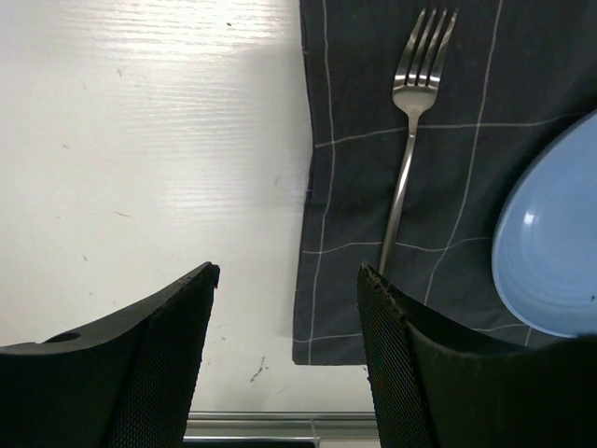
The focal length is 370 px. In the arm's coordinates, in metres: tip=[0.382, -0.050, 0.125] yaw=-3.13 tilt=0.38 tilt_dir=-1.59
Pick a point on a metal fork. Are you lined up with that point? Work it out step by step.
Metal fork: pixel (417, 75)
Going straight down, the gripper lands at: (288, 172)
Gap right in the picture ≈ 0.075 m
Gap up in the picture ≈ 0.063 m
Picture right, in the arm's axes = (cos(yaw), sin(yaw)) = (cos(-3.13), sin(-3.13)) = (-1.000, -0.012)
Picture up, in the arm's axes = (-sin(yaw), cos(yaw)) = (0.012, -1.000)
Move = gap right * picture right + gap up * picture up = 0.075 * (-1.000, -0.012) + 0.063 * (0.012, -1.000) = (-0.074, -0.064) m
Goal = tip + move = (0.382, -0.050) + (-0.074, -0.064) = (0.308, -0.114) m
Distance to move = sqrt((-0.074)^2 + (-0.064)^2) = 0.098 m
Lined up (within 0.02 m)? 0.098 >= 0.02, so no
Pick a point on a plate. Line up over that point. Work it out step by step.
Plate: pixel (544, 254)
Going straight down, the gripper lands at: (288, 172)
Gap right in the picture ≈ 0.190 m
Gap up in the picture ≈ -0.061 m
Picture right, in the arm's axes = (cos(yaw), sin(yaw)) = (cos(-3.13), sin(-3.13)) = (-1.000, -0.012)
Picture up, in the arm's axes = (-sin(yaw), cos(yaw)) = (0.012, -1.000)
Move = gap right * picture right + gap up * picture up = 0.190 * (-1.000, -0.012) + (-0.061) * (0.012, -1.000) = (-0.191, 0.059) m
Goal = tip + move = (0.382, -0.050) + (-0.191, 0.059) = (0.191, 0.009) m
Distance to move = sqrt((-0.191)^2 + 0.059^2) = 0.200 m
Lined up before moving (within 0.02 m)? 0.200 >= 0.02, so no
